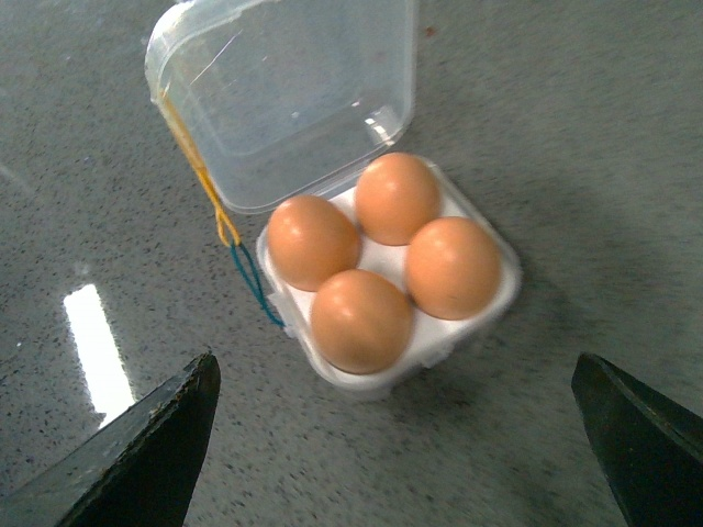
Operator: What is the distance between the camera and the egg seen at [359, 312]? In cm, please. Leave out the unit.
Robot: 16.7
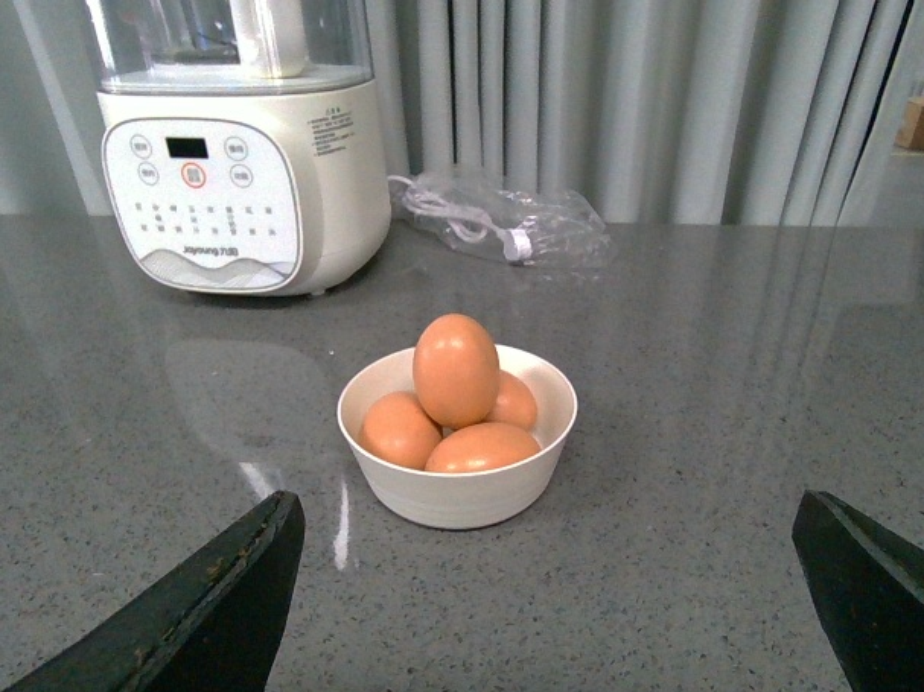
Operator: What is the distance between the camera and the egg seen at [454, 358]? In cm, please. Leave out the unit.
Robot: 28.5
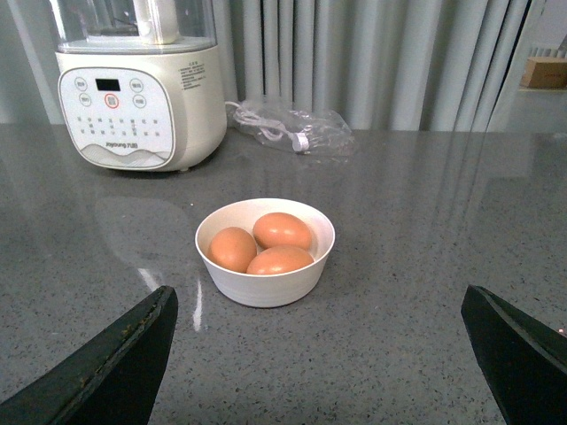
Operator: What is the distance between the camera and the egg seen at [282, 258]? In cm, please. Leave out the unit.
Robot: 27.7
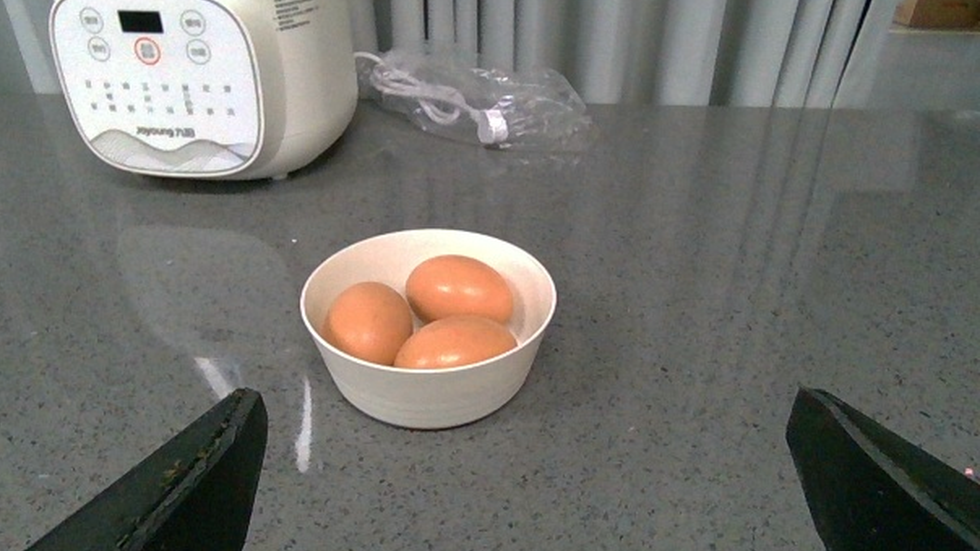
Operator: What is the distance between the camera and the white bowl seen at [451, 396]? In cm, please. Leave out the unit.
Robot: 26.9
